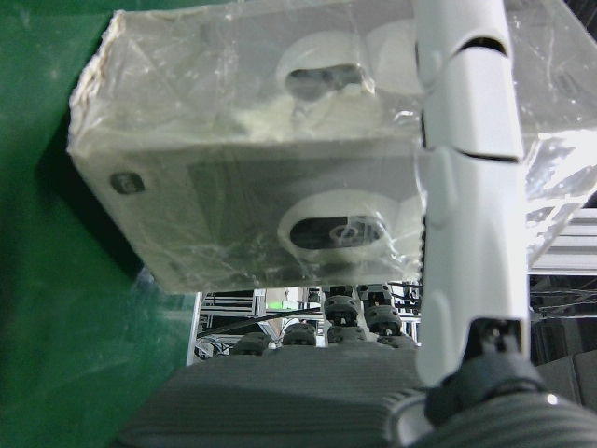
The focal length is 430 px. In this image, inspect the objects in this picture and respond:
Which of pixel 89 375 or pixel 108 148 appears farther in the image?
pixel 89 375

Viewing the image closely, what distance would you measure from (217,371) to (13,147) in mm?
70

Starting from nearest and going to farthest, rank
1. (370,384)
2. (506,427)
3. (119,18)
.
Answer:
1. (506,427)
2. (370,384)
3. (119,18)

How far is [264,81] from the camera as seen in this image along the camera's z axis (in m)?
0.110

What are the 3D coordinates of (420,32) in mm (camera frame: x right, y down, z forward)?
(24, -38, 85)

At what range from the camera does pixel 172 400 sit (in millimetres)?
86

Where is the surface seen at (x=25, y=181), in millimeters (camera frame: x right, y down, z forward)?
(-67, -11, 105)

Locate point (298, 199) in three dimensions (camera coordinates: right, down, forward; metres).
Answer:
(0.000, -0.007, 0.114)

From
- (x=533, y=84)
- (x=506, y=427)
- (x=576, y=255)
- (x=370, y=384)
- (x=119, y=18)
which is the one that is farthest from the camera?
(x=576, y=255)

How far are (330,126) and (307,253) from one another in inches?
1.99

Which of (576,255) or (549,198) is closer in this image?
(549,198)

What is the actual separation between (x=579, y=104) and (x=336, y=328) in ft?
0.376

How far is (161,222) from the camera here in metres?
0.121

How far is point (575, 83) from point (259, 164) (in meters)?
0.083

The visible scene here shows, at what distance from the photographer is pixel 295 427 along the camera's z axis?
0.075 m

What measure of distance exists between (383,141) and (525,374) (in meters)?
0.055

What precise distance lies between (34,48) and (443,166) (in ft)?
0.326

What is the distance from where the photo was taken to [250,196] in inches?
4.44

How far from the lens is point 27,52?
0.101m

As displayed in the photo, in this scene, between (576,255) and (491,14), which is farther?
(576,255)

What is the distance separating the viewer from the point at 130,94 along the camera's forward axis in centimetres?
10.8

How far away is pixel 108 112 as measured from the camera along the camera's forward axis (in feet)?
0.339

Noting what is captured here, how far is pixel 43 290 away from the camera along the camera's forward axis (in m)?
0.116
